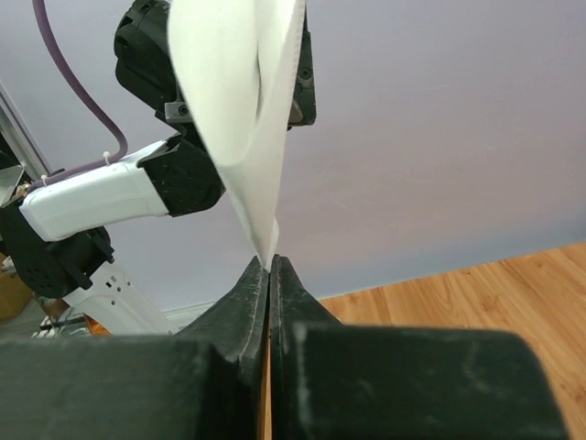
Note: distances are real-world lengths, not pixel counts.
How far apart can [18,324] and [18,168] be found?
2430 mm

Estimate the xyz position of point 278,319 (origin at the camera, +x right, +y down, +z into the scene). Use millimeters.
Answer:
(-3, 22, 86)

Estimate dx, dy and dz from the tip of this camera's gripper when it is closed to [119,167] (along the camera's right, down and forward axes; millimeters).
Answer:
(-141, -64, 194)

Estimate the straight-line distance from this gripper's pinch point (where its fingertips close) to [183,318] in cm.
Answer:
77.4

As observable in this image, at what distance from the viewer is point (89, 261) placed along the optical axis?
0.458m

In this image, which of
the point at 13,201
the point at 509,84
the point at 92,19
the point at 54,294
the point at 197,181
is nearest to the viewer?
the point at 197,181

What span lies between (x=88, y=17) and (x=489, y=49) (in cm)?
63.4

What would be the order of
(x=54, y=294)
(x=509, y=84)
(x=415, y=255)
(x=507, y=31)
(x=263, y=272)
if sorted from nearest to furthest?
(x=263, y=272) < (x=54, y=294) < (x=507, y=31) < (x=509, y=84) < (x=415, y=255)

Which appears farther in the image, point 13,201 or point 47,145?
point 47,145

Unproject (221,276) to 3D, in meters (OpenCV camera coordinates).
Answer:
(-0.159, 0.124, 0.857)

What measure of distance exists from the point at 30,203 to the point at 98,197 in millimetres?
86

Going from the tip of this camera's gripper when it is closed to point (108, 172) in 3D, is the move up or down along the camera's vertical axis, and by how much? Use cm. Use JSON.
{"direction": "up", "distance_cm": 6.0}

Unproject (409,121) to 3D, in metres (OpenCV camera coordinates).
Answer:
(0.203, -0.172, 0.696)

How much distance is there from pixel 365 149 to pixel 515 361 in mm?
709

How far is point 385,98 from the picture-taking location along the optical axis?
67.5cm

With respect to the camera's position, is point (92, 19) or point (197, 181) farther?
point (92, 19)

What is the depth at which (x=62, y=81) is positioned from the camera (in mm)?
632

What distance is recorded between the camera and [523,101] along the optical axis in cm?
68.6

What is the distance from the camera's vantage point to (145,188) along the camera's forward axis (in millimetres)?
337

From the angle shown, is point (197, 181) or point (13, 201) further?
point (13, 201)

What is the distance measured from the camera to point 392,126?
70.0 cm

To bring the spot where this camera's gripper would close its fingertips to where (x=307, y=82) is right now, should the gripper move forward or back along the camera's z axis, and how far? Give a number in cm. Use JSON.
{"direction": "forward", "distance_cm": 6.4}

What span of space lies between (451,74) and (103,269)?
0.610 metres

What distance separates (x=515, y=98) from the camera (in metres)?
0.683

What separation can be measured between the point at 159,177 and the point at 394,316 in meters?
0.547

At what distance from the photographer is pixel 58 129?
2.197 feet

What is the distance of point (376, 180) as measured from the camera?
0.749 meters
